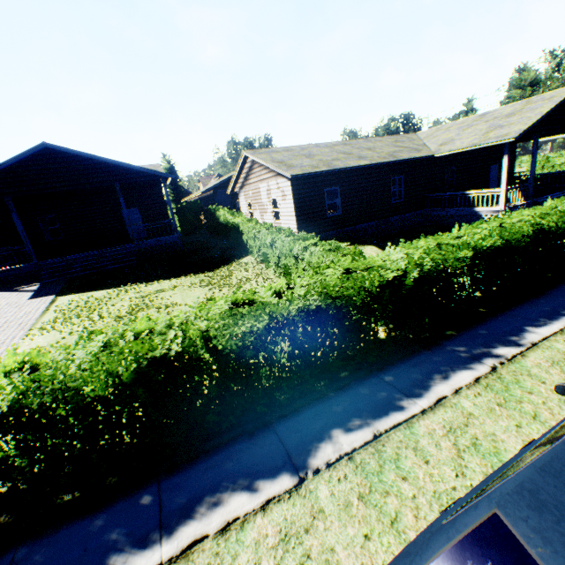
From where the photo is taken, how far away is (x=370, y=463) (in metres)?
3.78

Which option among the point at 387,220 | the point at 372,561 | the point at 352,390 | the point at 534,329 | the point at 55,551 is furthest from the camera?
the point at 387,220

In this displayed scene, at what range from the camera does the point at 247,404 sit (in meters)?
4.68

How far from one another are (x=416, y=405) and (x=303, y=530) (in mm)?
2538

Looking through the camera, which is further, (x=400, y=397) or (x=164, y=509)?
(x=400, y=397)

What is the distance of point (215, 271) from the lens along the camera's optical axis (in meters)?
13.5

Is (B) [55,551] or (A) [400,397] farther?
(A) [400,397]

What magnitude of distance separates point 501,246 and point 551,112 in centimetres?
1505

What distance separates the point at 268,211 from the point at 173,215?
6.07m

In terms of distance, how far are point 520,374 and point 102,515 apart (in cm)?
672

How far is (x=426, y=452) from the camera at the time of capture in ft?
12.5

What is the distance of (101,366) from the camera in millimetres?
3775

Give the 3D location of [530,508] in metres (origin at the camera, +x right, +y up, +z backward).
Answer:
(1.51, -1.38, -1.73)

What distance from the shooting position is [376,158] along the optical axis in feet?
54.3

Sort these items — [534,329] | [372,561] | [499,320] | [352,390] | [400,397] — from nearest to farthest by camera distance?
[372,561]
[400,397]
[352,390]
[534,329]
[499,320]

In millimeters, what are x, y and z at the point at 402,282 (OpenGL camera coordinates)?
(2989, 11, -7059)

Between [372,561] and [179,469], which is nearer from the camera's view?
[372,561]

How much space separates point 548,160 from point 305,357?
4765 cm

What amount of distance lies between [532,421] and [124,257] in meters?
18.7

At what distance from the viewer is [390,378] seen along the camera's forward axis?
5.32m

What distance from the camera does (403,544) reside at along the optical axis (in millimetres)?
2904

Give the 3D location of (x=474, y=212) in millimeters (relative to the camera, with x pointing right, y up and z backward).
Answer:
(11417, 4173, -16797)

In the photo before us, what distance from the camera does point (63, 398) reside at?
364 cm
